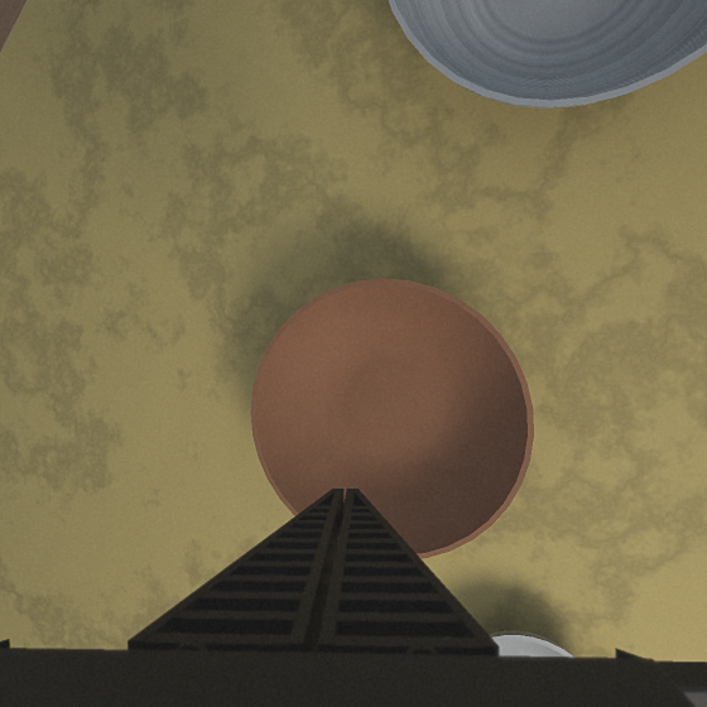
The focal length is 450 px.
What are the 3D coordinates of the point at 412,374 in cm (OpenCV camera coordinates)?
(3.6, 1.3, 27.7)

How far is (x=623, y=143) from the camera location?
0.789 feet

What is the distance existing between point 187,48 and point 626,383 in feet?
1.137

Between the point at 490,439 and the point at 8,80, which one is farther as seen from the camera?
the point at 8,80

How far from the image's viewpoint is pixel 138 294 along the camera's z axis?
325mm

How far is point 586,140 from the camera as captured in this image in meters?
0.245

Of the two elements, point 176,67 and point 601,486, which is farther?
point 176,67

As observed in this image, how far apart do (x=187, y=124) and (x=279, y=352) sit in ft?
0.569

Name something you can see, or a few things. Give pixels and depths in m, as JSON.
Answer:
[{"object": "bowl", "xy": [395, 410], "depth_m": 0.281}]

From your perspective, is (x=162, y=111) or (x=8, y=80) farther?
(x=8, y=80)

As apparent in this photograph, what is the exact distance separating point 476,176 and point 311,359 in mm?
146

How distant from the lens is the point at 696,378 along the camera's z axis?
242 mm

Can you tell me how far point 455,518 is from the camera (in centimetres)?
25.4

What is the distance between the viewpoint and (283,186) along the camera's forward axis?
290mm

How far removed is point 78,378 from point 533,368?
1.077 ft

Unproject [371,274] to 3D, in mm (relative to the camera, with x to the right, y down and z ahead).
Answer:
(12, -50, 281)

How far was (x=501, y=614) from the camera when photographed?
0.921 feet

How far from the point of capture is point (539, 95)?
22.6 cm
